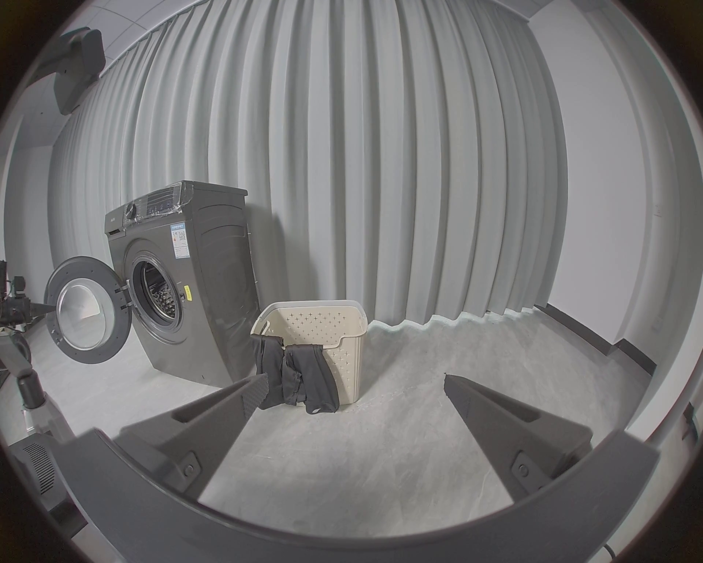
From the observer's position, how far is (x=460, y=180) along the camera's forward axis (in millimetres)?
925

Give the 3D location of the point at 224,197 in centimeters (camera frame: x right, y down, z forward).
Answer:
(-50.7, -32.9, 62.8)

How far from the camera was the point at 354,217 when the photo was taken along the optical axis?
3.250 ft

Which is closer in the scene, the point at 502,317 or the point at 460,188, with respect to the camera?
the point at 460,188

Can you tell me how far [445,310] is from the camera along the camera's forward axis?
120.9cm

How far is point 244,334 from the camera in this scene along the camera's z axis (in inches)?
30.86

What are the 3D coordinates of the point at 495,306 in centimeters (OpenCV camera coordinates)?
(105.7, 18.8, 120.4)

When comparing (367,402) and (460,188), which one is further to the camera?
(460,188)

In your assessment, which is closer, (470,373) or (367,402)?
(367,402)

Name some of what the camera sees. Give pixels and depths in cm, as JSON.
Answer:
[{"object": "grey washing machine", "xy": [212, 242], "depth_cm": 57.7}, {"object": "black garment", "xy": [296, 378], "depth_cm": 52.9}, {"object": "cream laundry basket", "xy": [329, 322], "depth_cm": 80.1}]

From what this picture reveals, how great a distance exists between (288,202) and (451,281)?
106.9 cm

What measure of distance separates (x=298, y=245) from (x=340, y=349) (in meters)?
0.670

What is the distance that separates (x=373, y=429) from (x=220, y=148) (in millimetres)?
1515

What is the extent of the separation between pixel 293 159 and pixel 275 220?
1.136 feet

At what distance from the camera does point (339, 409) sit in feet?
2.138

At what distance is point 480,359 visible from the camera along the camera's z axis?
0.862m

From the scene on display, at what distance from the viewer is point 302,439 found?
1.719 feet

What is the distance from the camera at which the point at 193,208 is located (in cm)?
46.9
